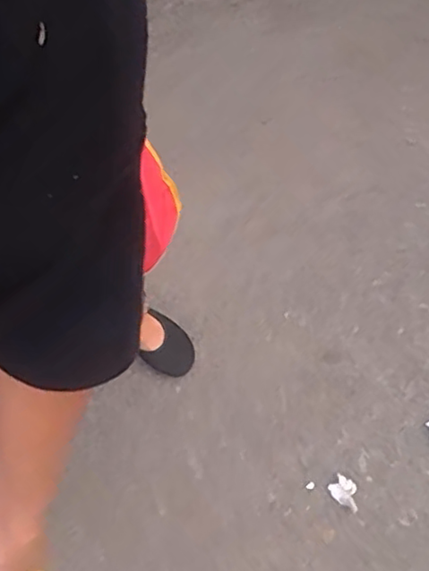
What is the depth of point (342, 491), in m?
1.169
